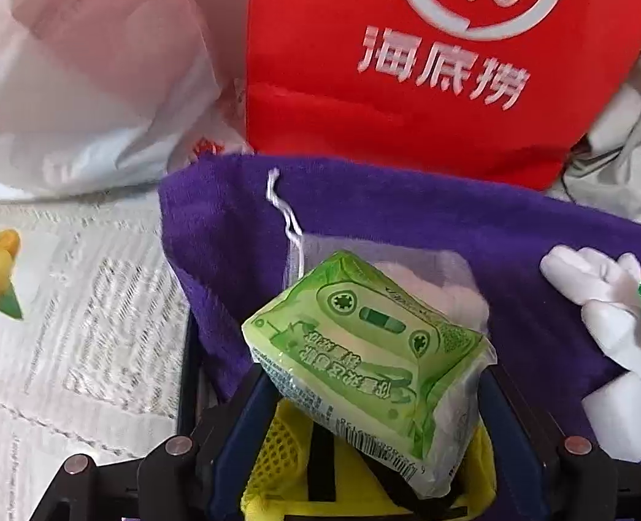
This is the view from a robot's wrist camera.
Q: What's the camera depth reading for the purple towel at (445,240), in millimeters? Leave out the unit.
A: 216
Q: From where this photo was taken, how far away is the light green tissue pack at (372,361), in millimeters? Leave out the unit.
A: 102
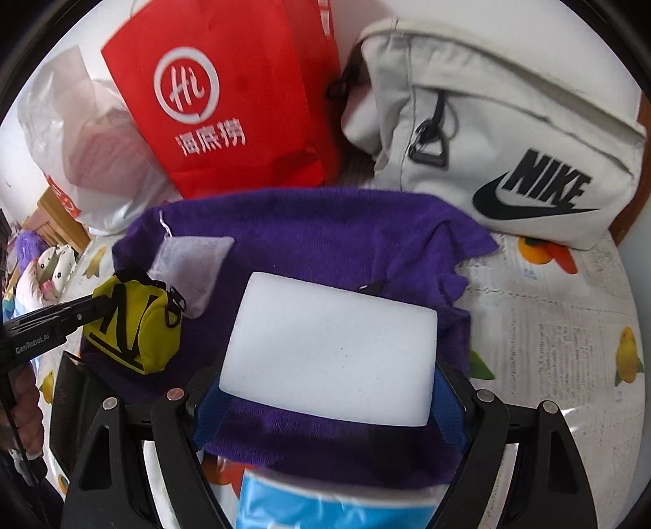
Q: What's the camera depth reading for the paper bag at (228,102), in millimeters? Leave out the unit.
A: 168
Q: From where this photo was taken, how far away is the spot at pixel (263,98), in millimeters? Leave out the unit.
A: 164
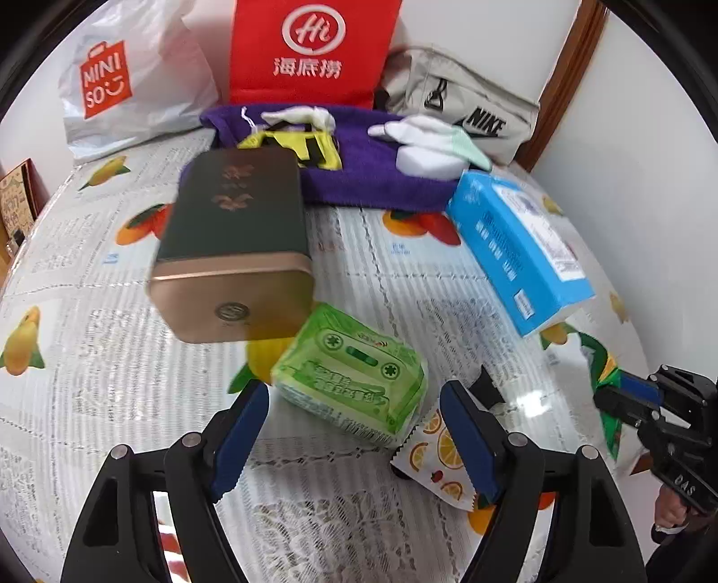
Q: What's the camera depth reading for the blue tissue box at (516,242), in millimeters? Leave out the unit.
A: 188
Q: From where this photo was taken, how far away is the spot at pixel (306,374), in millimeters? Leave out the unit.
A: 127
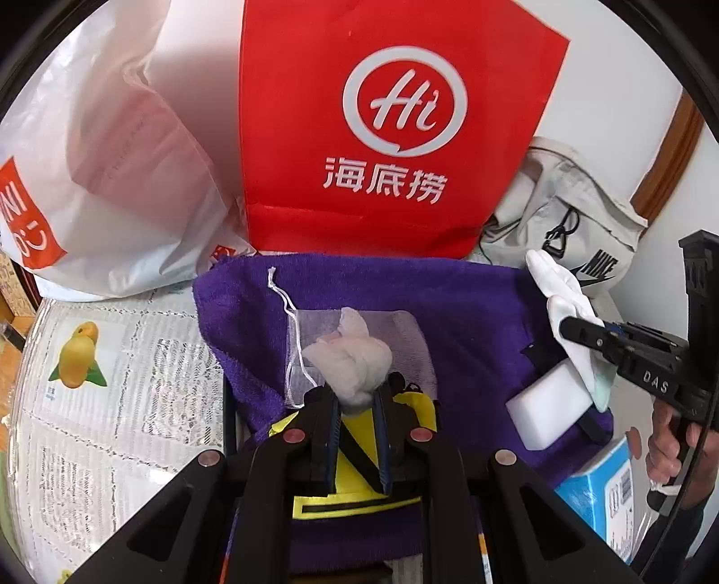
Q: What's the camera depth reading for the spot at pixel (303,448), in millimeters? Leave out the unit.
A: 70
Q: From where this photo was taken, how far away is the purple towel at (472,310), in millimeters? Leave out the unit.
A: 251
